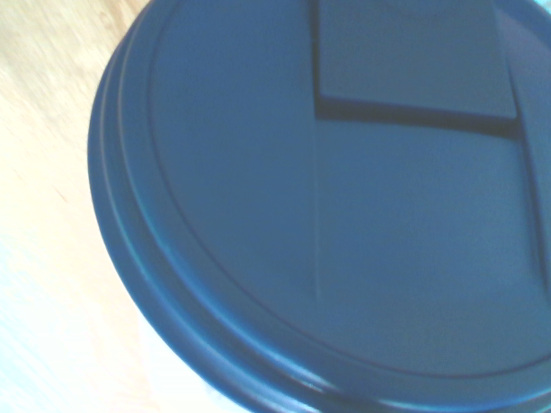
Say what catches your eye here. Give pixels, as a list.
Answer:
- dark blue lid (343,199)

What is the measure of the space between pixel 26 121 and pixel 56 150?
0.025 m

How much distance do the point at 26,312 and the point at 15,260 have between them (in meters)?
0.045

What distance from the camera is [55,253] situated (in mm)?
378

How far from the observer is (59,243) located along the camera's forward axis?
37.5 centimetres

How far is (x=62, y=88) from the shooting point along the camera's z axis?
314mm

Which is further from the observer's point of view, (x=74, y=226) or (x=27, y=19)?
(x=74, y=226)

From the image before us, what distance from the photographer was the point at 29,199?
1.138 feet

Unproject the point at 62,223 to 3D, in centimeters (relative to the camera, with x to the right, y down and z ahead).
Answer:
(-14.2, 1.1, 36.6)

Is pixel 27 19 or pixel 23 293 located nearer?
pixel 27 19

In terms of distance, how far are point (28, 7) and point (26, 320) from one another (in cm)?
22.3

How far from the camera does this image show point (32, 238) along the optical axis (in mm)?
364

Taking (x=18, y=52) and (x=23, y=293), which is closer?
(x=18, y=52)

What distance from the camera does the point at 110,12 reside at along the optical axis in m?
0.297

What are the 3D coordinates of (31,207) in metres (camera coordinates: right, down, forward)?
(-0.156, 0.001, 0.351)

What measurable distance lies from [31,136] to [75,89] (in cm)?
3.9

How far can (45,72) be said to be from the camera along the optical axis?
304mm

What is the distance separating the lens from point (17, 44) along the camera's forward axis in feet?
0.947
